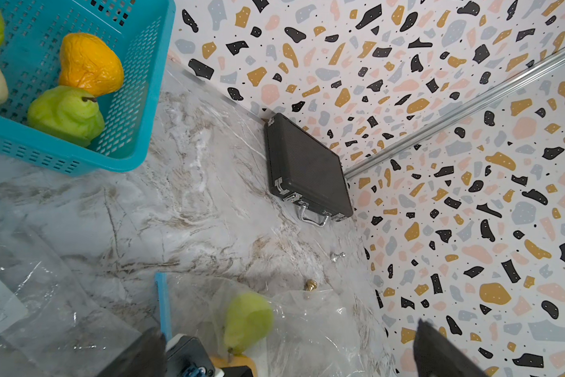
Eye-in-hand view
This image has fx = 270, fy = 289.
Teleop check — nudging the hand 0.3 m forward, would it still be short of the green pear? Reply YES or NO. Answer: NO
